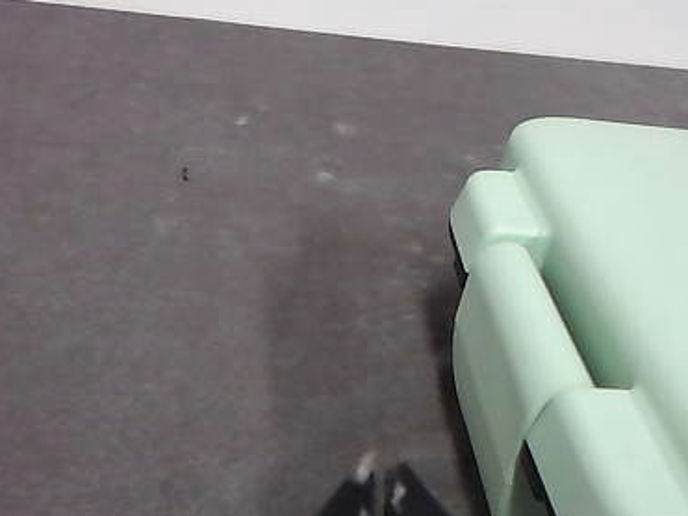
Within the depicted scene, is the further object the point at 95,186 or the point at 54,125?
the point at 54,125

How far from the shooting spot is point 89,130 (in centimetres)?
48.1

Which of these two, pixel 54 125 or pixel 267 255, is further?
pixel 54 125

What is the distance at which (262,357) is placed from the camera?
0.329m

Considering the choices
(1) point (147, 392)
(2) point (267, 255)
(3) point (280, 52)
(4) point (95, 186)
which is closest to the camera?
(1) point (147, 392)

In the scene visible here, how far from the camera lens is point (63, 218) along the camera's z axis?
0.398 metres

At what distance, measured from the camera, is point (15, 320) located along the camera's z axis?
1.083ft

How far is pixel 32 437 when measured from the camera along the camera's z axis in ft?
0.919

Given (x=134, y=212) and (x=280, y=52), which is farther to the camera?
(x=280, y=52)

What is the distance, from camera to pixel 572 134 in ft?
1.090

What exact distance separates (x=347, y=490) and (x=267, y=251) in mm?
293

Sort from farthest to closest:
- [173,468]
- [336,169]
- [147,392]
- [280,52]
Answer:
[280,52], [336,169], [147,392], [173,468]

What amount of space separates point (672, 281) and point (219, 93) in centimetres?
37.8

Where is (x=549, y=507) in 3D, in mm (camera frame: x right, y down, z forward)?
(50, 61, 203)

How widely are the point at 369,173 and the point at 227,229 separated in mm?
108

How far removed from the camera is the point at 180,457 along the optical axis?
28.0cm

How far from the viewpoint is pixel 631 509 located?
6.98 inches

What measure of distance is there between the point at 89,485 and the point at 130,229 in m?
0.158

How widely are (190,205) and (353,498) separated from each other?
0.333m

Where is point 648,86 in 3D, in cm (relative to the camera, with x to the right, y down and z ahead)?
(24.8, -14.0, 68.4)

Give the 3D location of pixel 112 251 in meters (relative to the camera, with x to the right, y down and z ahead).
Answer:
(-0.102, -0.003, 0.378)

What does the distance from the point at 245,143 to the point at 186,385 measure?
0.215 metres

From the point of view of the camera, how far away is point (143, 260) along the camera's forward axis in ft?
1.233
